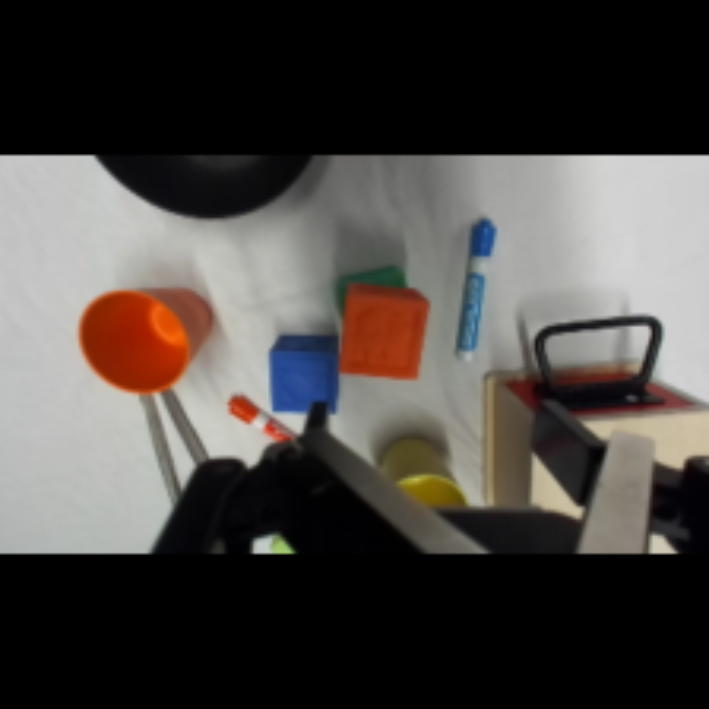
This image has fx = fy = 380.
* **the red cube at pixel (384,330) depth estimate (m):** 0.253
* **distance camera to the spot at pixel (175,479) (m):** 0.406
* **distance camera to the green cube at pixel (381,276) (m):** 0.311
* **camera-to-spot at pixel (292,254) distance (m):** 0.336
